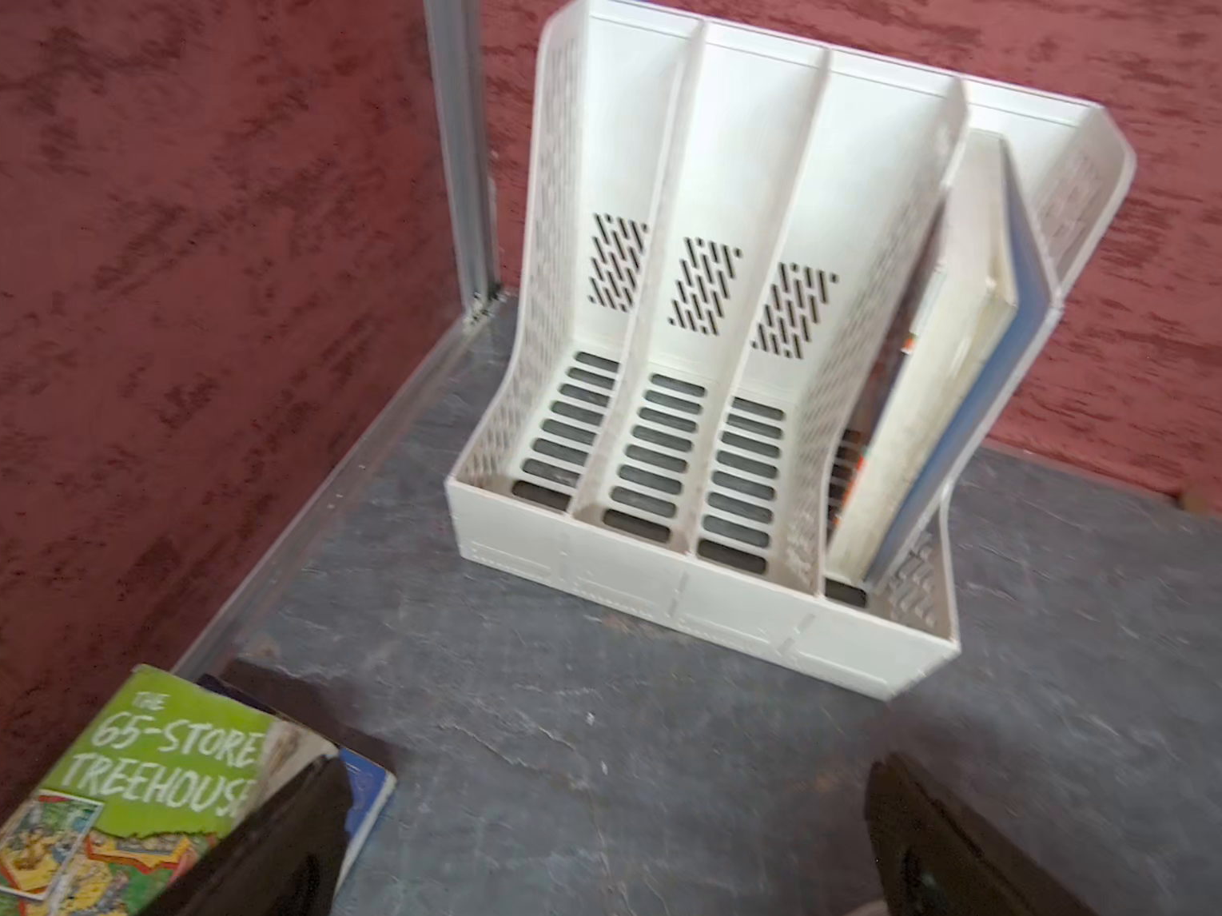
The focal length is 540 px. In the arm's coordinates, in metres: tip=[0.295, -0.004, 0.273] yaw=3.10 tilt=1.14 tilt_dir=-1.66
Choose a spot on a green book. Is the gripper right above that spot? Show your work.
Green book: at (123, 797)
Spot straight below the gripper: (558, 881)
Gap right in the picture ≈ -0.225 m
Gap up in the picture ≈ 0.030 m
Picture right, in the arm's axes = (cos(yaw), sin(yaw)) = (cos(3.10), sin(3.10)) = (-0.999, 0.042)
Picture up, in the arm's axes = (-sin(yaw), cos(yaw)) = (-0.042, -0.999)
Move = gap right × picture right + gap up × picture up = -0.225 × (-0.999, 0.042) + 0.030 × (-0.042, -0.999) = (0.224, -0.039) m
New position = tip + move = (0.295, -0.004) + (0.224, -0.039) = (0.519, -0.043) m
Length of the move = √(0.224² + (-0.039)²) = 0.227 m
Lined up (within 0.02 m)? 0.227 ≥ 0.02, so no
